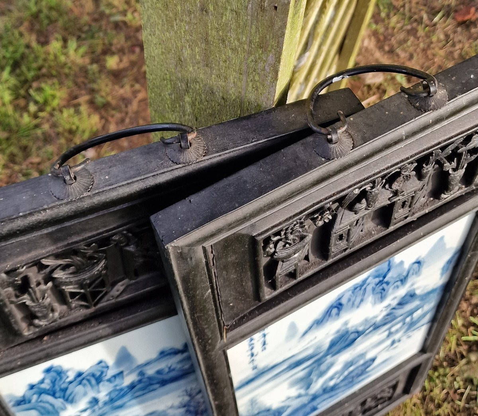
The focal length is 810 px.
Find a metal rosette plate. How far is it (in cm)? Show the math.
Position in the image: (72, 188)
Endpoints: (50, 190), (93, 179)
Span in the image = √((93 - 50)² + (190 - 179)²) = 44 px
Actual span ≈ 2.4 cm
Depth = focal length · actual span / span in the image = 810 · 2.4 / 44 = 44.2 cm
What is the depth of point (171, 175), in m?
0.449
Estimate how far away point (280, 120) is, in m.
0.477
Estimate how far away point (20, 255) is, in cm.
44.1
